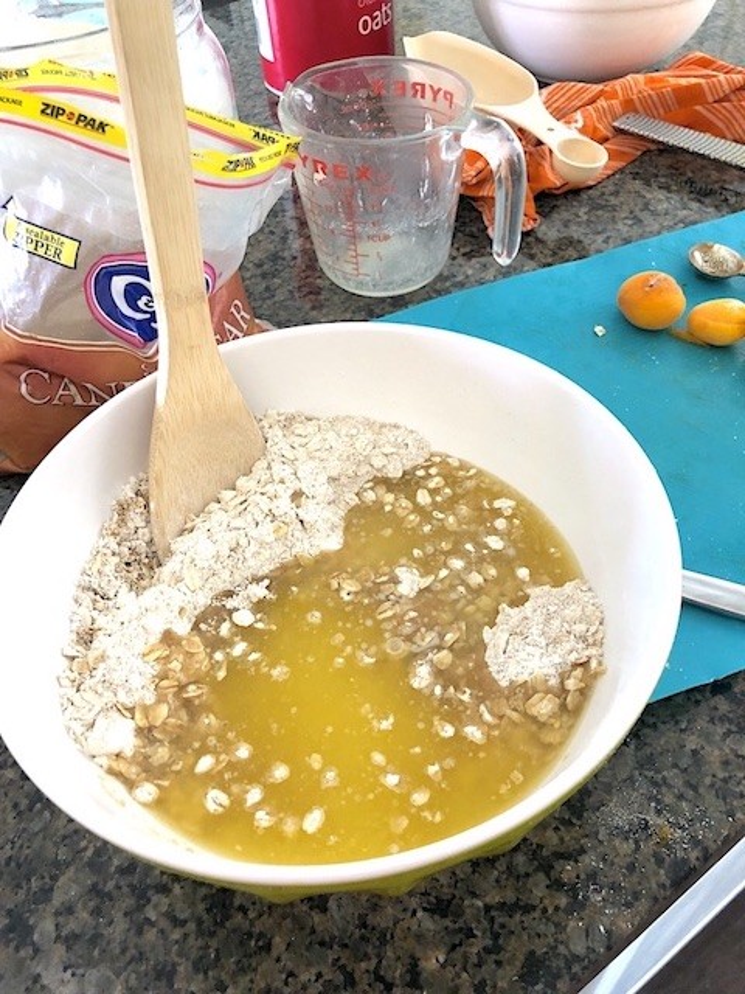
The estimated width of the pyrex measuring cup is four inches.
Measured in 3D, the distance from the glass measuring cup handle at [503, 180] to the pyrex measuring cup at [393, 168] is two inches.
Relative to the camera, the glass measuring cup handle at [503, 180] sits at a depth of twenty-five inches.
